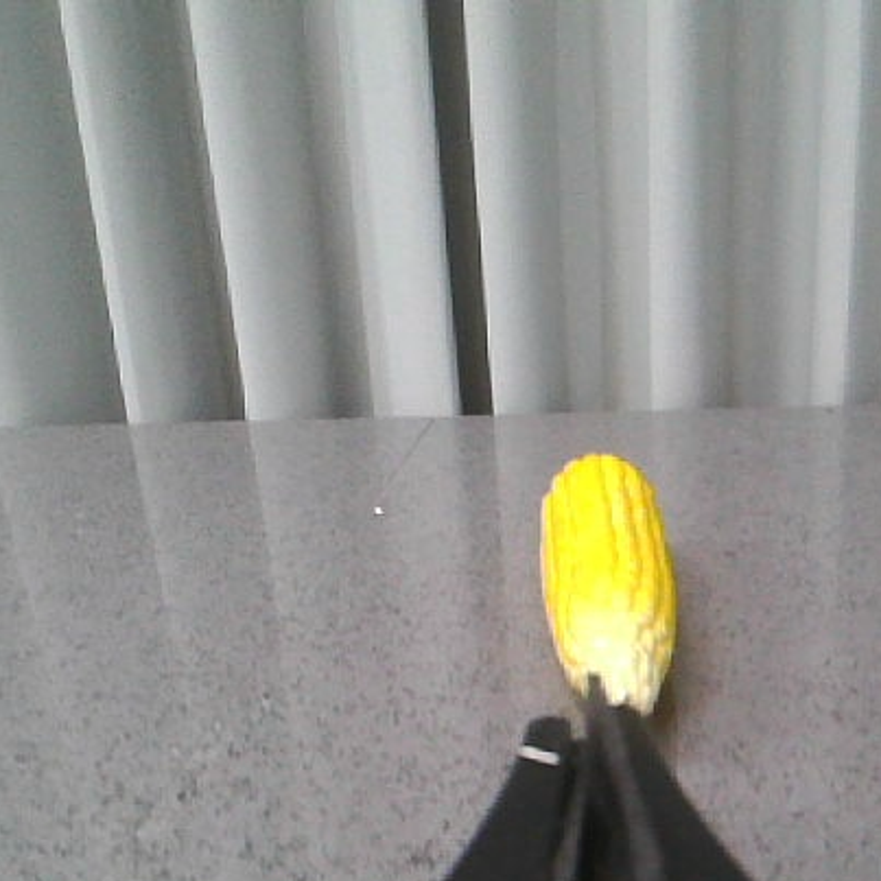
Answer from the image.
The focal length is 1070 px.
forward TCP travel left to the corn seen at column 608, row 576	23.1cm
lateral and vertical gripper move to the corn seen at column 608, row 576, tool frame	0.8cm right, then 8.0cm down
